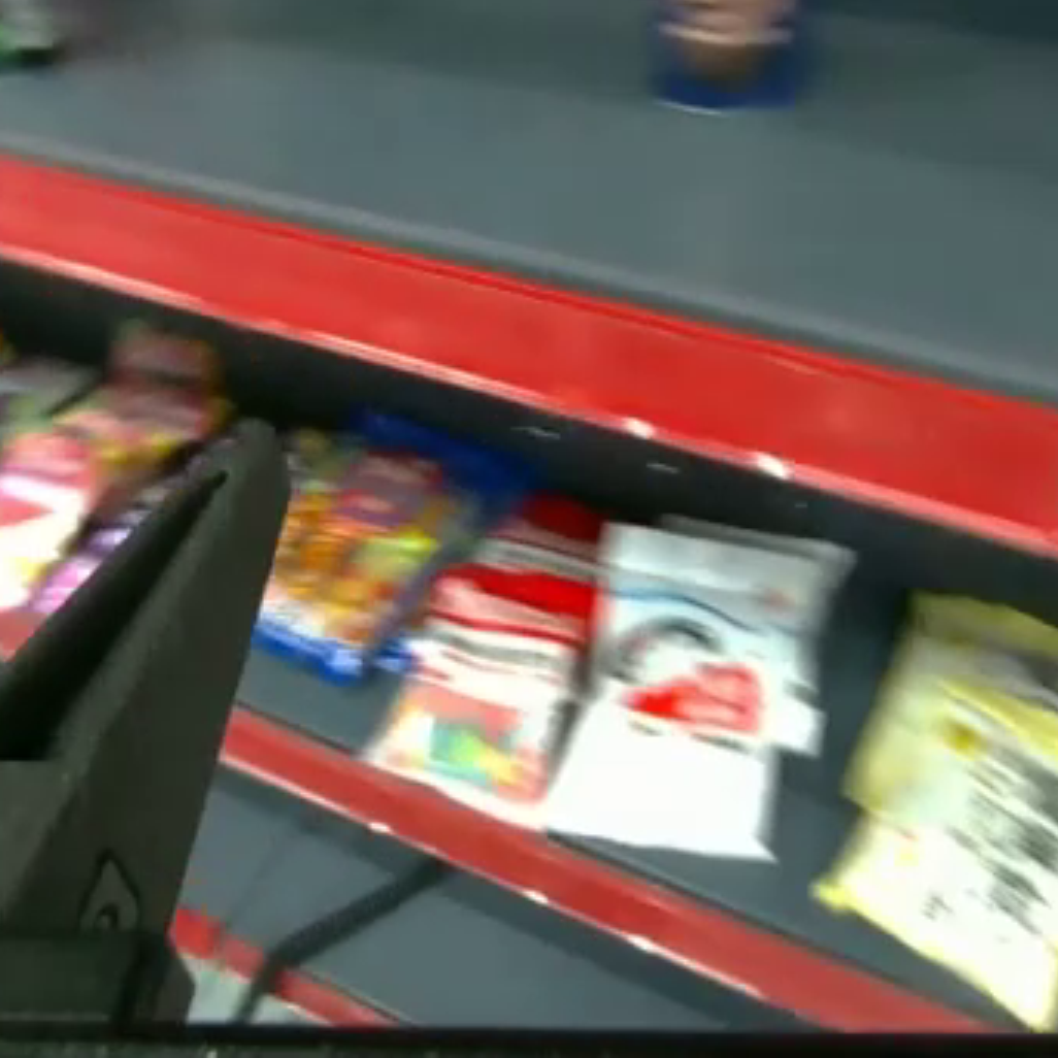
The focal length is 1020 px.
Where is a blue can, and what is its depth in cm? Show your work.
Position in the image: (728, 20)
Endpoints: (657, 27), (802, 27)
Size in the image = 802 - 657 = 145 px
Actual size ≈ 5.9 cm
Distance from the camera = focal length * actual size / size in the image = 1020 * 5.9 / 145 = 41.5 cm
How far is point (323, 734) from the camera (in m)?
0.694
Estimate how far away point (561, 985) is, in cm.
95.5
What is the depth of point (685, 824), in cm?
62.9
